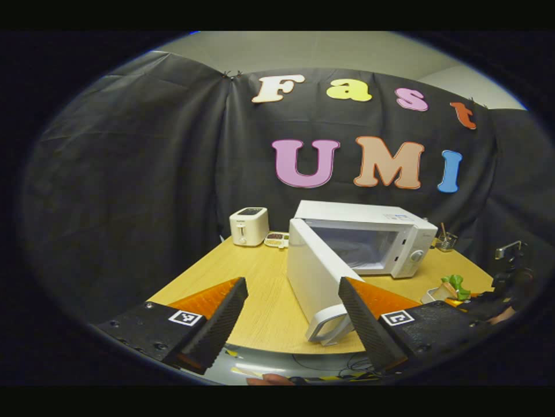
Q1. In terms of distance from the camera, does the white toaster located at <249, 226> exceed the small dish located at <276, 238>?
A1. no

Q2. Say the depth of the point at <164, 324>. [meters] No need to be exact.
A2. 0.06 m

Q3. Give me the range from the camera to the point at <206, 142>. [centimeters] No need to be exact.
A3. 85 cm

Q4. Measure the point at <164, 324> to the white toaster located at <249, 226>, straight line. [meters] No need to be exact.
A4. 0.69 m

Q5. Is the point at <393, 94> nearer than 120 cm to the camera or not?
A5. yes

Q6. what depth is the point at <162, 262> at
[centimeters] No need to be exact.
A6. 69 cm

